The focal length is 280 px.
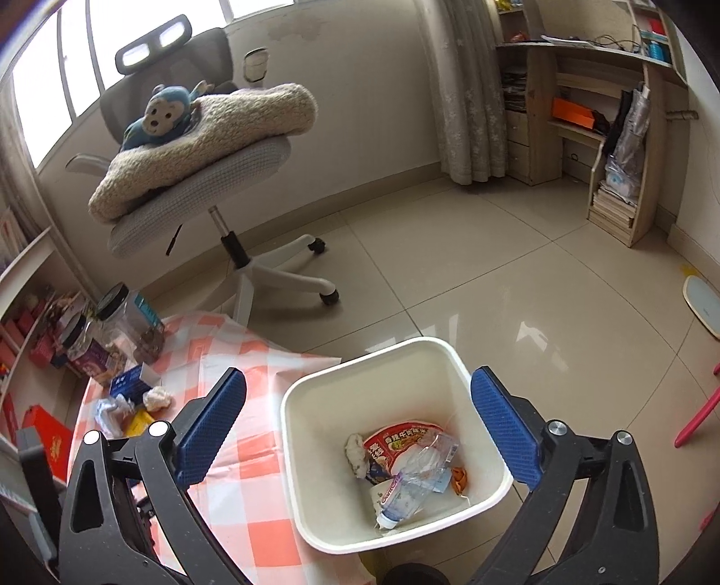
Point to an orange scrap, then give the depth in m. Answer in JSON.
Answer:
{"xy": [459, 479], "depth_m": 0.371}

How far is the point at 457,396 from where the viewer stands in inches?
12.51

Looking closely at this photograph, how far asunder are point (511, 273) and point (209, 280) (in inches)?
48.78

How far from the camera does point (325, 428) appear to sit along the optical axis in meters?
0.39

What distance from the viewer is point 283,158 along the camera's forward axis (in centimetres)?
50.7

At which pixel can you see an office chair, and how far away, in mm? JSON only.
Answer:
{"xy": [225, 180], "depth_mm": 448}

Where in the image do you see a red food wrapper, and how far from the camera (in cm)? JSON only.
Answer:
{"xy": [396, 443], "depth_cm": 40.4}

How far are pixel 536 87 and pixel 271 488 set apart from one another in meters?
1.53

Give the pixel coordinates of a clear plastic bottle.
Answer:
(414, 486)

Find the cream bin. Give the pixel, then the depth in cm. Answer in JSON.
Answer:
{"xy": [288, 419], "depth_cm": 30.4}

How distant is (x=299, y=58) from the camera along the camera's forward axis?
83.5cm

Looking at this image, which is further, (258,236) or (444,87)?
(258,236)

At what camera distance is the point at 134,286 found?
1.15 meters

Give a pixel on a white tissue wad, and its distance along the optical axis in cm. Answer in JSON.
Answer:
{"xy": [355, 455], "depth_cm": 43.4}

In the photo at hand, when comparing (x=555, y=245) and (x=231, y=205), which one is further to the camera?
(x=231, y=205)

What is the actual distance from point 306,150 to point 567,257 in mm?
1126

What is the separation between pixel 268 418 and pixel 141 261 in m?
1.33

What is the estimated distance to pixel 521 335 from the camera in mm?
587

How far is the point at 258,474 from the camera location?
0.832 ft

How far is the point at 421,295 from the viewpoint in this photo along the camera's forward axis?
768mm

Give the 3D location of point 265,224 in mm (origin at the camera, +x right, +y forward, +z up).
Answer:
(-454, 1248, 332)

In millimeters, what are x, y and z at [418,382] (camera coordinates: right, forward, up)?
(80, 362, -121)

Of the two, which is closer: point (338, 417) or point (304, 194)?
point (338, 417)
